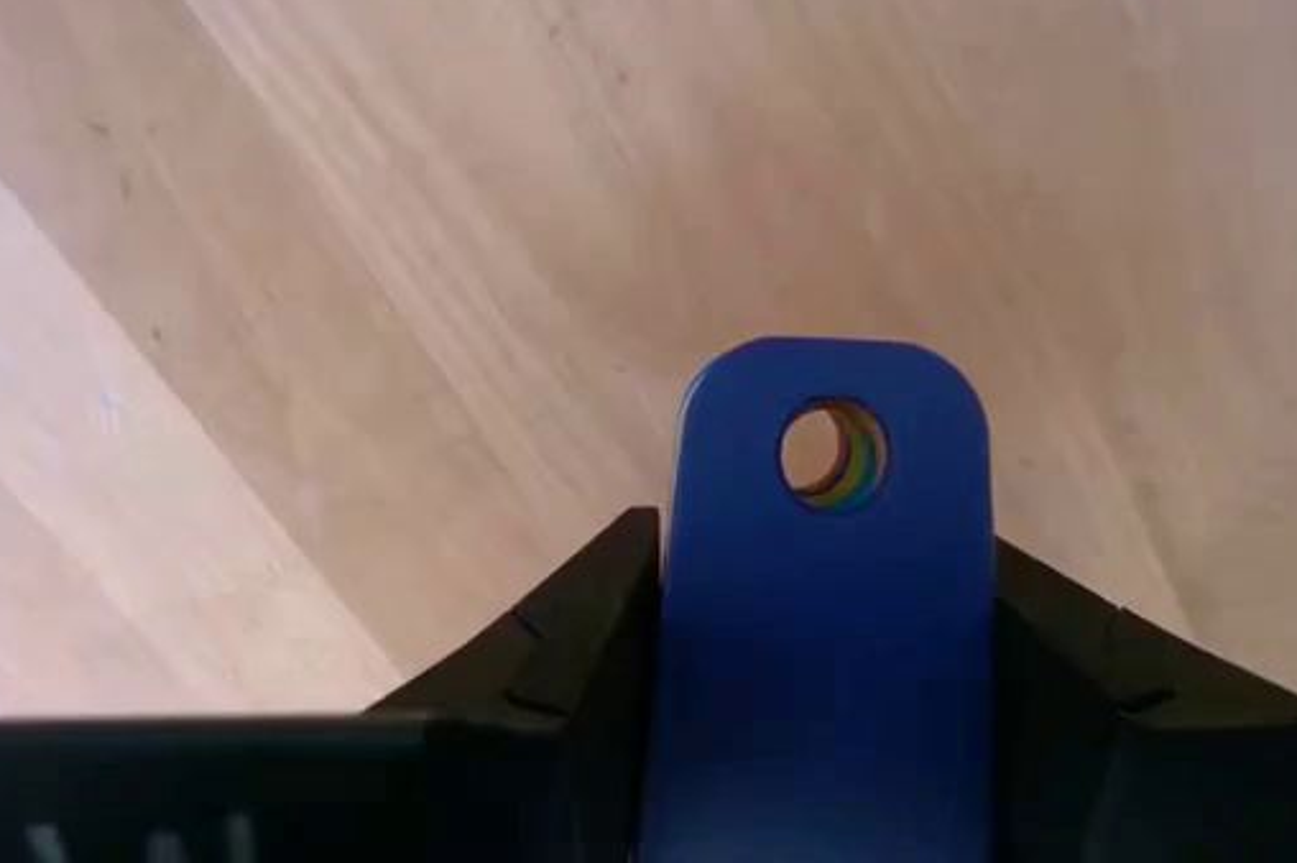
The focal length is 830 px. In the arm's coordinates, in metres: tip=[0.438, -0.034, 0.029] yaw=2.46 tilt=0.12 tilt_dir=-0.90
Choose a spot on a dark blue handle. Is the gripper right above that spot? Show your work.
Dark blue handle: pixel (739, 580)
Spot straight below the gripper: (795, 555)
Error right in the picture ≈ -0.005 m
Error up in the picture ≈ 0.011 m, after correcting for the viewing angle (in raw pixels, the point is below the landing spot)
Picture right, in the arm's axes = (cos(yaw), sin(yaw)) = (cos(2.46), sin(2.46)) = (-0.777, 0.630)
Picture up, in the arm's axes = (-sin(yaw), cos(yaw)) = (-0.630, -0.777)
Move = error right × picture right + error up × picture up = -0.005 × (-0.777, 0.630) + 0.011 × (-0.630, -0.777) = (-0.003, -0.012) m
Goal = tip + move = (0.438, -0.034) + (-0.003, -0.012) = (0.435, -0.046) m
Length of the move = √((-0.003)² + (-0.012)²) = 0.012 m
Lined up (within 0.02 m)? 0.012 < 0.02, so yes
